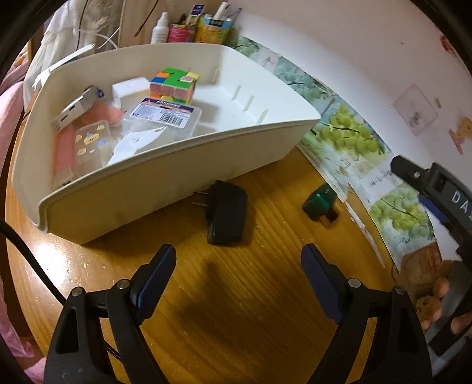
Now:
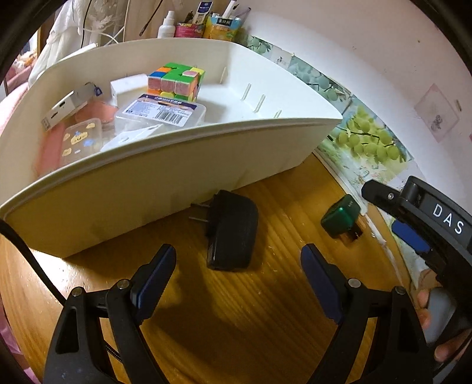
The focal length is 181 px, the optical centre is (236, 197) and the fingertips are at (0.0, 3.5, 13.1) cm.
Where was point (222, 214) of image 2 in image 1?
[218, 201]
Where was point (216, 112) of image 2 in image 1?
[210, 112]
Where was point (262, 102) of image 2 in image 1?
[251, 102]
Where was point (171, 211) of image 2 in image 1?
[178, 199]
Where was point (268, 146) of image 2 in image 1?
[255, 145]
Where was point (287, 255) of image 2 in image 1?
[273, 234]
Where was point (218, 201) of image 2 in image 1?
[215, 191]
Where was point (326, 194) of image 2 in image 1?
[307, 182]
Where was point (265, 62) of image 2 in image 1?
[254, 66]
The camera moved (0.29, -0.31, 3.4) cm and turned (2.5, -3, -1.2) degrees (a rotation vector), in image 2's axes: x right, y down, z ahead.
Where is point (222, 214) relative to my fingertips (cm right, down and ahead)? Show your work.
Same point in image 1: (218, 201)
Lens distortion: small
Without the rotation = (218, 201) rotated by (-2.5, 3, 1.2) degrees = (227, 209)
Parallax in x = 227 − 222 = 5 px, too small to triangulate
Depth by eye ≈ 12.7 cm
Right of the camera = (x − centre x) × depth ÷ focal length = (222 − 236) × 12.7 ÷ 181 = -1.0 cm
Down from the camera = (y − centre y) × depth ÷ focal length = (214 − 197) × 12.7 ÷ 181 = 1.2 cm
From the fingertips = (right, down, depth) − fingertips = (-1.0, 1.2, 12.7) − (0.0, 3.5, 13.1) = (-1.0, -2.3, -0.4) cm
Between the fingers? no
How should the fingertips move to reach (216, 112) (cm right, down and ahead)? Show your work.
Same point in image 1: (210, 112)
Lens distortion: too large to triangulate
Depth by eye ≈ 23.3 cm
Right of the camera ≈ -2.9 cm
Down from the camera ≈ -11.8 cm
From the fingertips = (right, down, depth) − fingertips = (-2.9, -11.8, 23.3) − (0.0, 3.5, 13.1) = (-2.9, -15.3, 10.2) cm
Between the fingers? no
